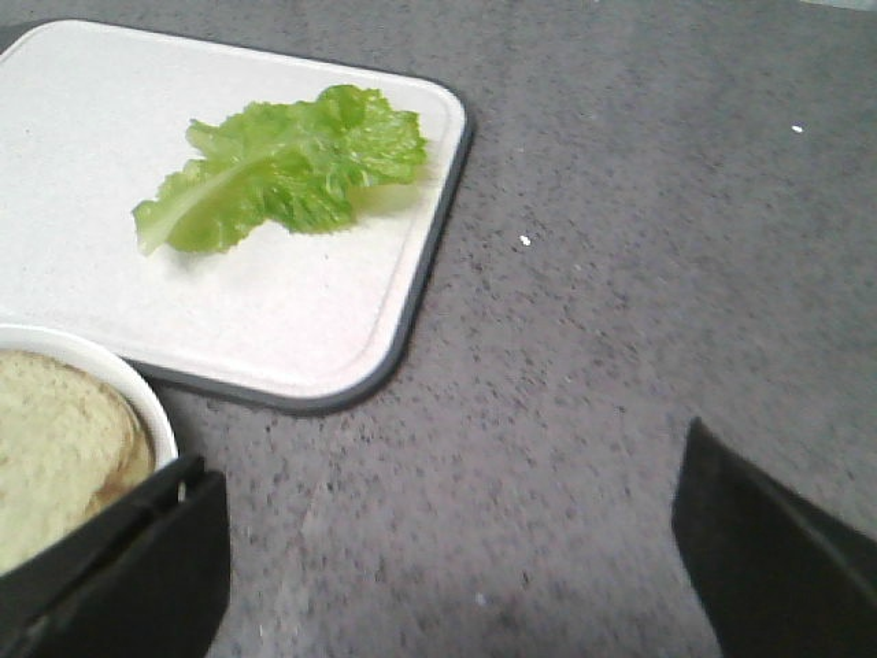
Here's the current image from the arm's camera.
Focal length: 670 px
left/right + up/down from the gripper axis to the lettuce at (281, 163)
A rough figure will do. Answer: Left 0.09 meters and up 0.02 meters
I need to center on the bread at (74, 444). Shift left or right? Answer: Left
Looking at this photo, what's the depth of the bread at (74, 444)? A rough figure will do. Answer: Around 0.26 meters
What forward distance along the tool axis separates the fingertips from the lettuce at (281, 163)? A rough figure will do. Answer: Around 0.27 meters
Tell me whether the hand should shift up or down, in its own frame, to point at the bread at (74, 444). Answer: Down
